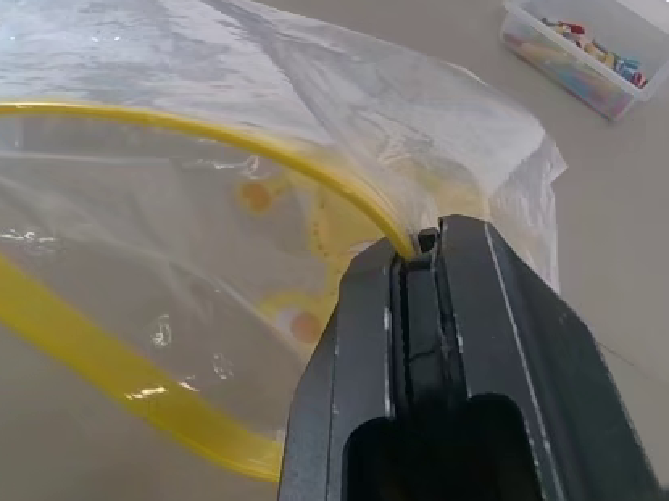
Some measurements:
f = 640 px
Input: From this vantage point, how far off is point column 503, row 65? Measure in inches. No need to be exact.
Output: I'd estimate 14 in.
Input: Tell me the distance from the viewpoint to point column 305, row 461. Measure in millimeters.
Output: About 65 mm from the camera.
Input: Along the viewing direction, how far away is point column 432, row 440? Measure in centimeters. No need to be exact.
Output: About 7 cm.
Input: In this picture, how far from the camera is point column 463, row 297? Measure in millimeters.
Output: Somewhere near 72 mm.
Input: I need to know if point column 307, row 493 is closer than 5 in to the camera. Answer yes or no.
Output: Yes
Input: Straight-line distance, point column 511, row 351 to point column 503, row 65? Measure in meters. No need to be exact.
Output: Around 0.33 m.
